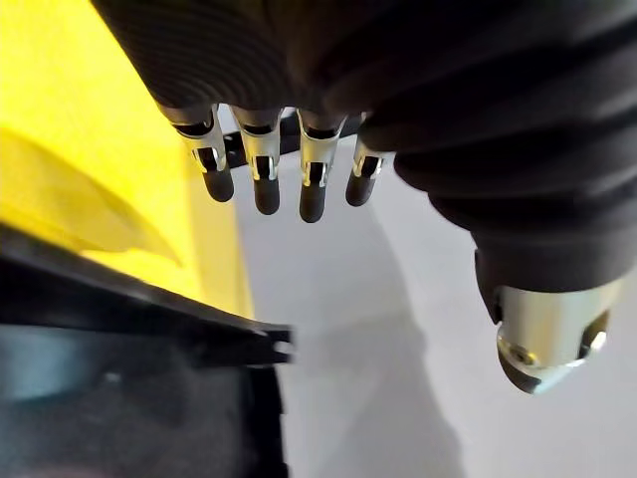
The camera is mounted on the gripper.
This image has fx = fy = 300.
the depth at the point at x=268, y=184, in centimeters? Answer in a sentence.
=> The z-distance from the camera to the point at x=268, y=184 is 16.6 centimeters.
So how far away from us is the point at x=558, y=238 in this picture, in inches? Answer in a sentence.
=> The point at x=558, y=238 has a depth from the camera of 2.4 inches.
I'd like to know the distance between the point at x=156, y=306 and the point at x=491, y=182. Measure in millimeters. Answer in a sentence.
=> The point at x=156, y=306 and the point at x=491, y=182 are 76 millimeters apart.
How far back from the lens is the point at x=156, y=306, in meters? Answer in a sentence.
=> The point at x=156, y=306 has a depth from the camera of 0.070 meters.
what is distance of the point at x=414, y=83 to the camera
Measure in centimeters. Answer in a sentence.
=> The point at x=414, y=83 has a depth from the camera of 4.8 centimeters.
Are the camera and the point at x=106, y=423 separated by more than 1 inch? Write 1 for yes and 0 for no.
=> 1
